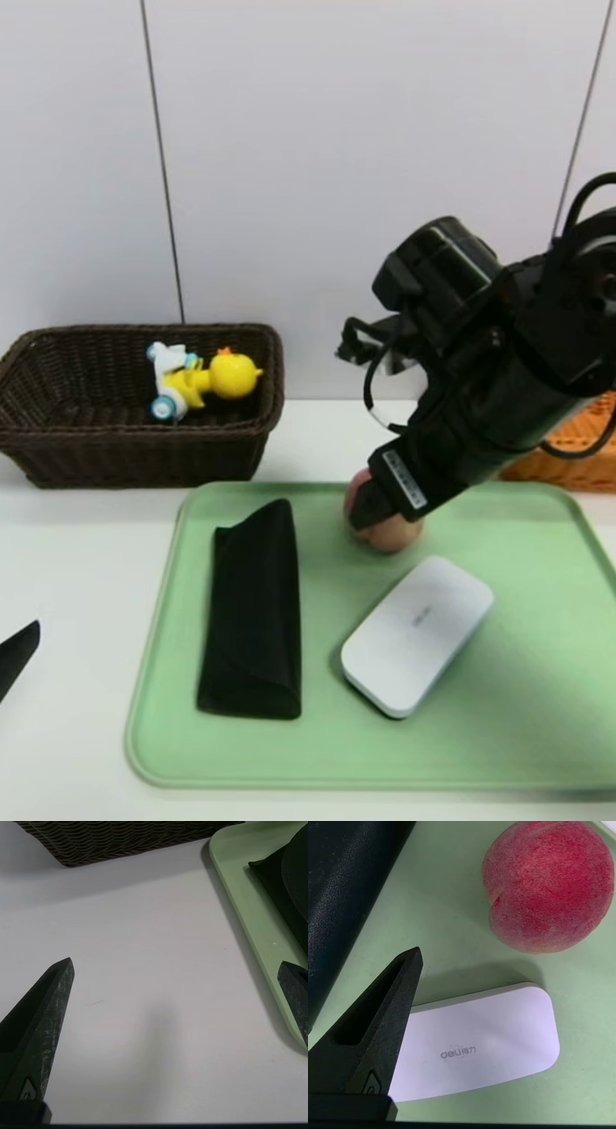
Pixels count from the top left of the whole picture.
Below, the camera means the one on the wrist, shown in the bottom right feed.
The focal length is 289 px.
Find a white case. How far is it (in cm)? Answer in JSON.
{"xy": [486, 1044], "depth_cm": 18.2}
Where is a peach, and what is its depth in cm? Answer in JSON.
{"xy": [549, 882], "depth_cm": 12.6}
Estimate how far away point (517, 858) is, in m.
0.121
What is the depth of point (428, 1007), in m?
0.183
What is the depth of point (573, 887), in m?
0.128
